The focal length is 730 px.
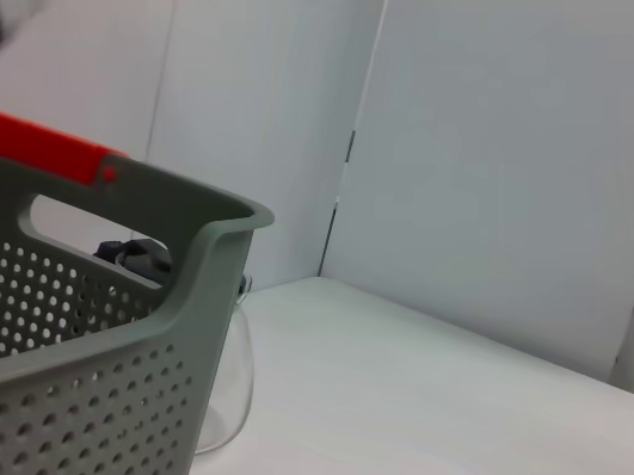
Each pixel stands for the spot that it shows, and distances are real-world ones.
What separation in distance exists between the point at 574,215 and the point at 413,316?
234mm

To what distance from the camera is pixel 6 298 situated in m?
0.444

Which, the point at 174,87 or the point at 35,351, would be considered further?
the point at 174,87

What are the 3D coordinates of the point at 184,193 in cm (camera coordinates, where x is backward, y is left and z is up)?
(-38.6, 7.0, 2.3)

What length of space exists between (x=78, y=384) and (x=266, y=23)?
0.542 m

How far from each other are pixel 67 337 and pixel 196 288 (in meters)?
0.177

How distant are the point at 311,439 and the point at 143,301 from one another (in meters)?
0.212

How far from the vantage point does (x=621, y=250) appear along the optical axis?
860 mm

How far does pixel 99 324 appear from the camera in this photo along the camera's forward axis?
41.9 centimetres

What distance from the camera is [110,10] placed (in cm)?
55.0

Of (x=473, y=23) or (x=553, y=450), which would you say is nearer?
(x=553, y=450)

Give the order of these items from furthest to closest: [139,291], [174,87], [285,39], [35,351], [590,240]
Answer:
1. [590,240]
2. [285,39]
3. [174,87]
4. [139,291]
5. [35,351]

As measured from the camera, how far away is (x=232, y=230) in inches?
11.67

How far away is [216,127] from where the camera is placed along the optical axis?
707 mm

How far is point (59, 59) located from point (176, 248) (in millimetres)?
218

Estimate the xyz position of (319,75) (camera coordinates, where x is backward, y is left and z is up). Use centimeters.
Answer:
(-84.6, -0.3, 18.9)

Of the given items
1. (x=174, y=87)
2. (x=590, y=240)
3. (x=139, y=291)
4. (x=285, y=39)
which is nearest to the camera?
(x=139, y=291)

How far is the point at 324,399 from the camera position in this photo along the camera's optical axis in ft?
2.072

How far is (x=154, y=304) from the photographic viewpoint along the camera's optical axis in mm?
401

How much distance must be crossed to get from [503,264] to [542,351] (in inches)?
4.64

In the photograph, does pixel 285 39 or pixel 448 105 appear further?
pixel 448 105

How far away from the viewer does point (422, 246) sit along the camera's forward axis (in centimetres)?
95.3

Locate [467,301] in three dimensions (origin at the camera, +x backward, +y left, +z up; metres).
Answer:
(-0.937, -0.194, -0.082)
